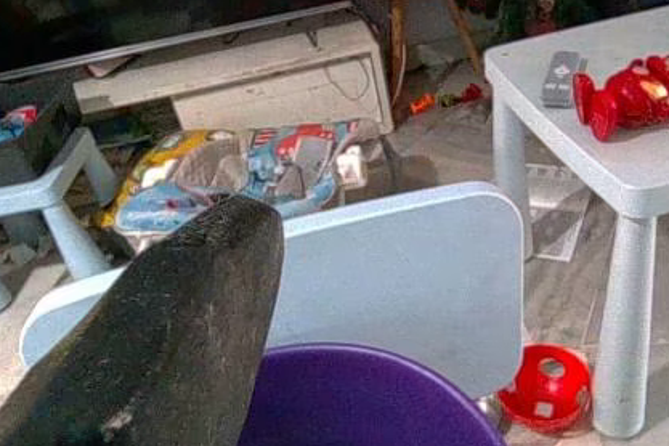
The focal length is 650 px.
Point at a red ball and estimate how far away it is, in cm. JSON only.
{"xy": [547, 385], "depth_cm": 103.6}
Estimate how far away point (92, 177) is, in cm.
147.5
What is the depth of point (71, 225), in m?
1.329
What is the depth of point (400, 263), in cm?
48.7
